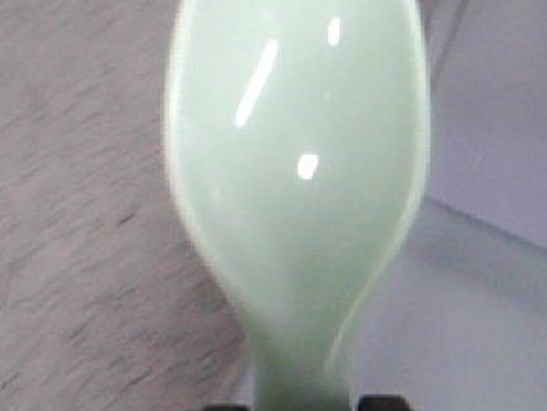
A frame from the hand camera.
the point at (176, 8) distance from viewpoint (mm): 406
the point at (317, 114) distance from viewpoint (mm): 134
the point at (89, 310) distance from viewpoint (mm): 358
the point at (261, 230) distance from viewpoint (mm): 129
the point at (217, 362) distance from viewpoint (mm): 352
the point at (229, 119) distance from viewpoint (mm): 133
